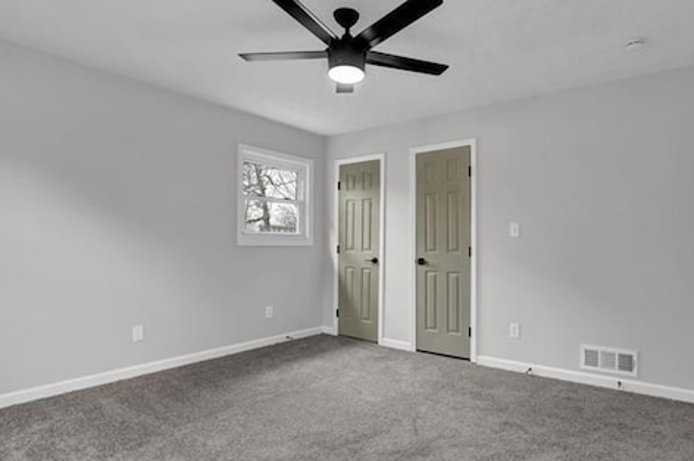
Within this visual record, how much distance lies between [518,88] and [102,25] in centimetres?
303

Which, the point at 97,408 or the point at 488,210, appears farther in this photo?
the point at 488,210

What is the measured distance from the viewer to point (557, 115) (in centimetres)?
359

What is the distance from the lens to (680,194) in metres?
2.96

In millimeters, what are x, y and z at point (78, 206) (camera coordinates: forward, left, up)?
(3478, 1978, 178)

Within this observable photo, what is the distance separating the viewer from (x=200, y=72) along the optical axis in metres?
3.56

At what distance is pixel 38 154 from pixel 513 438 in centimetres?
365

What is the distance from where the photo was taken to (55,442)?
256cm

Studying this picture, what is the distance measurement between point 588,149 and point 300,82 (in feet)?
7.95

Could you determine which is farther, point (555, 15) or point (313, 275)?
point (313, 275)

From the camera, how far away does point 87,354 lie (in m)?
3.51

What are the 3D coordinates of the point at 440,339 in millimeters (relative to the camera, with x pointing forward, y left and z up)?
(4287, -949, -1100)

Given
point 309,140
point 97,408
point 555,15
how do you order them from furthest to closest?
1. point 309,140
2. point 97,408
3. point 555,15

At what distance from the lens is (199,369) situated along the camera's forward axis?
3.92 m

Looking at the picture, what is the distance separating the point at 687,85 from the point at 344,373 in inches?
136

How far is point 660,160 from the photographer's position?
306 cm

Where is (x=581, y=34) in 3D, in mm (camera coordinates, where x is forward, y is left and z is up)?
(2628, -1478, 1233)

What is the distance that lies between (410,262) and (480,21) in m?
2.56

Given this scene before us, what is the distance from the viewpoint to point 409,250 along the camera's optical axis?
457 cm

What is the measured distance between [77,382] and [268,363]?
1.43m

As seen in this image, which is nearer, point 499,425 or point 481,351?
point 499,425

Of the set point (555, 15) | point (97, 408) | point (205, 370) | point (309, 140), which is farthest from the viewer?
point (309, 140)

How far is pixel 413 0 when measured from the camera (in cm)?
192
